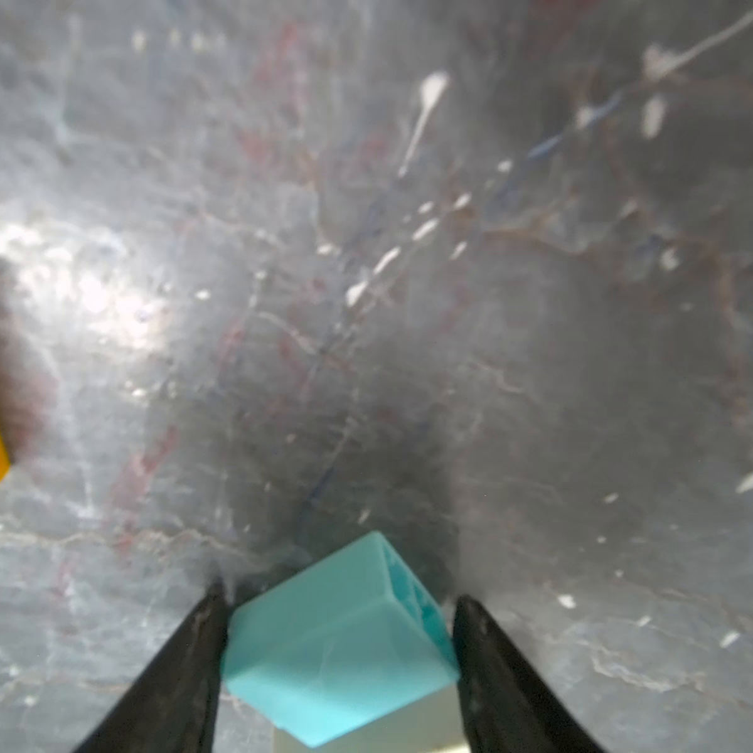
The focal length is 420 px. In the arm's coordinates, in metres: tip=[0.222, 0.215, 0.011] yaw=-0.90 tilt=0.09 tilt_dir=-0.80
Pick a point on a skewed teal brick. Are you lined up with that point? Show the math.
Skewed teal brick: at (325, 657)
Where the gripper would land: (347, 617)
Gap right in the picture ≈ -0.005 m
Gap up in the picture ≈ 0.004 m
Picture right, in the arm's axes = (cos(yaw), sin(yaw)) = (cos(-0.90), sin(-0.90)) = (0.622, -0.783)
Picture up, in the arm's axes = (-sin(yaw), cos(yaw)) = (0.783, 0.622)
Move = gap right · picture right + gap up · picture up = -0.005 · (0.622, -0.783) + 0.004 · (0.783, 0.622) = (0.000, 0.006) m
Target = tip + move = (0.222, 0.215) + (0.000, 0.006) = (0.222, 0.221) m
Length of the move = √(0.000² + 0.006²) = 0.006 m
Lined up (within 0.02 m)? 0.006 < 0.02, so yes
